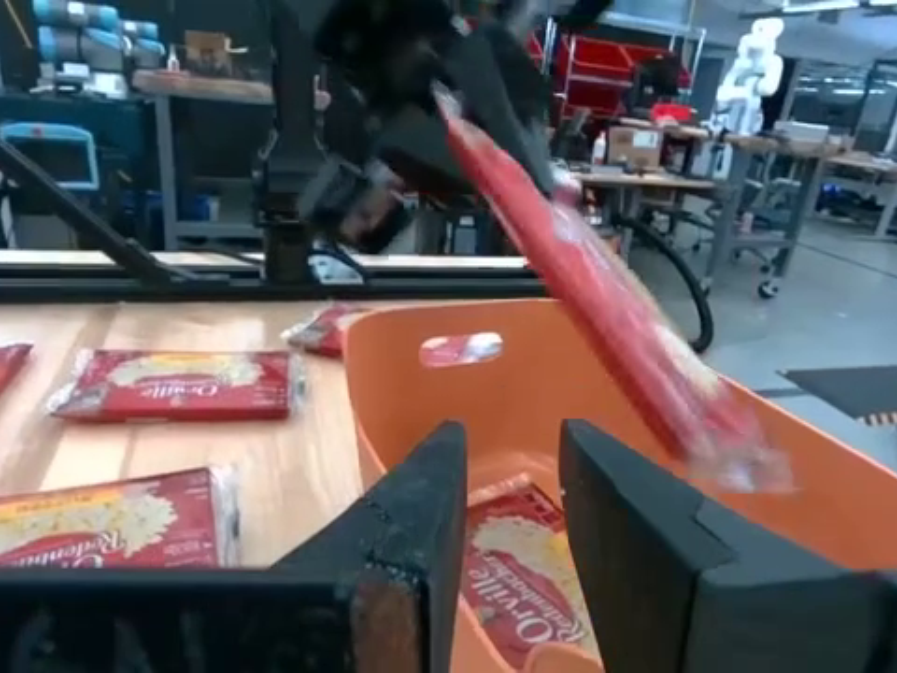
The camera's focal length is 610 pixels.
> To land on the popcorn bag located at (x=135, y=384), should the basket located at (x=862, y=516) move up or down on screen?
Up.
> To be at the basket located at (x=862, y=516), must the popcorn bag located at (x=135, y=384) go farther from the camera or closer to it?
Closer.
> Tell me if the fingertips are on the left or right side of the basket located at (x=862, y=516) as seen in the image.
Left.
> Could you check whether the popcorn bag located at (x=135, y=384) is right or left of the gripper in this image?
Left.
